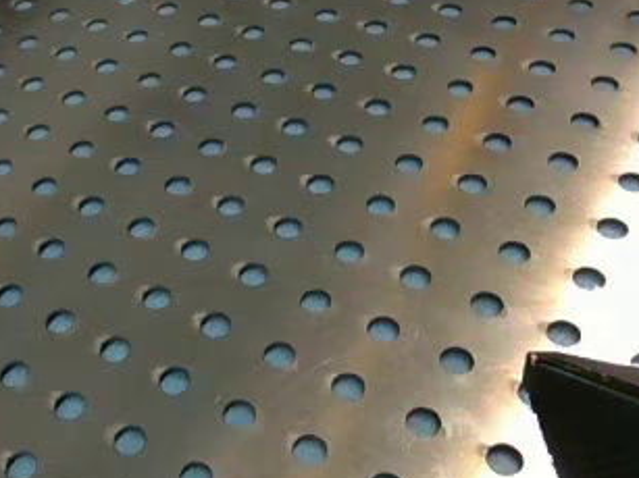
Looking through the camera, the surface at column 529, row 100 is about 25.0cm away.
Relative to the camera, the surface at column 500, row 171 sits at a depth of 23.1cm.
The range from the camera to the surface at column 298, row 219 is 22.2cm.
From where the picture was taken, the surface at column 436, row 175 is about 23.1cm away.
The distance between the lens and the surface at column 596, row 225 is 22.0cm.
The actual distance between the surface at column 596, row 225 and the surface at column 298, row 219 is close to 7.4cm.
